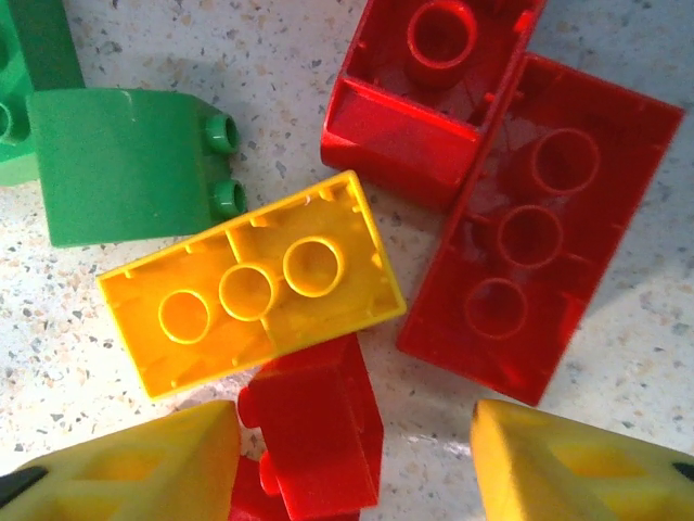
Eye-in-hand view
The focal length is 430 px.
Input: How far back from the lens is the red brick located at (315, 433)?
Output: Somewhere near 8.5 centimetres.
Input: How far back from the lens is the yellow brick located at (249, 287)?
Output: Somewhere near 9.6 centimetres.
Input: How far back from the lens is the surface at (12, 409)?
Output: Somewhere near 13.0 centimetres.
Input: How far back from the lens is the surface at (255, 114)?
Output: Somewhere near 11.0 centimetres.
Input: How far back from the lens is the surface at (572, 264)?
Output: Somewhere near 8.7 centimetres.
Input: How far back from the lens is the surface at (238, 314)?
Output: Somewhere near 9.4 centimetres.
